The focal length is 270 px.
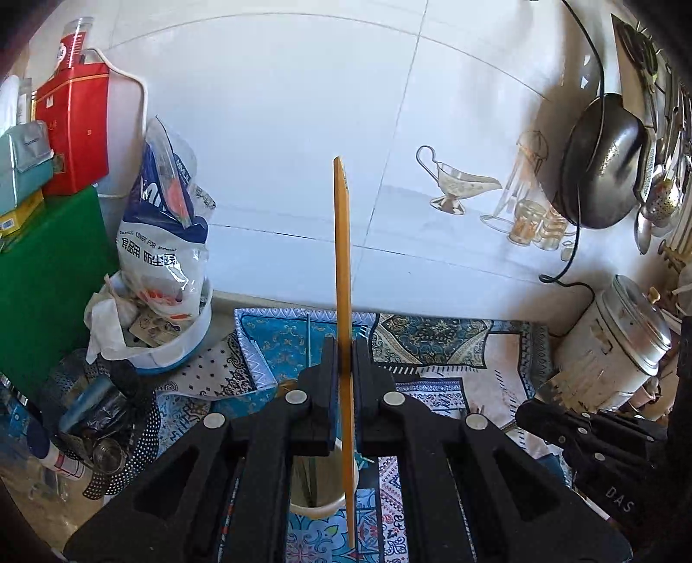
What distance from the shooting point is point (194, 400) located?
0.992 ft

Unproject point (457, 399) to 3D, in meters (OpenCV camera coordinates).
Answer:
(0.188, 0.205, 0.390)

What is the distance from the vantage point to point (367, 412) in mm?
73

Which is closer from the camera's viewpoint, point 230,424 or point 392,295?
point 230,424

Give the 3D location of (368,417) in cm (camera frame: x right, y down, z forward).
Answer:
(0.7, 4.1, 7.2)

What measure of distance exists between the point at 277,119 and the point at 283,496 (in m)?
0.326

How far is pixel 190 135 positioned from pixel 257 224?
159 millimetres

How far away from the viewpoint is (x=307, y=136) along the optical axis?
0.277 meters

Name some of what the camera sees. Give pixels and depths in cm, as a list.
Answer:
- thin yellow-orange chopstick (342, 276): 12.2 cm

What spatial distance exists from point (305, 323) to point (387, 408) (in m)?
0.374

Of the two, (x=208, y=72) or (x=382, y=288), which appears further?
(x=382, y=288)

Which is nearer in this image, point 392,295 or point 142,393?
point 142,393

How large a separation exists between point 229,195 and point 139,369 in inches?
10.20

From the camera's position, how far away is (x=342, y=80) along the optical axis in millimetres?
235

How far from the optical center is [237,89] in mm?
233

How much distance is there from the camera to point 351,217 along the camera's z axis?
343 millimetres

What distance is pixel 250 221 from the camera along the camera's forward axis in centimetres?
34.3

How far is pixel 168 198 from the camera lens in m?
0.202
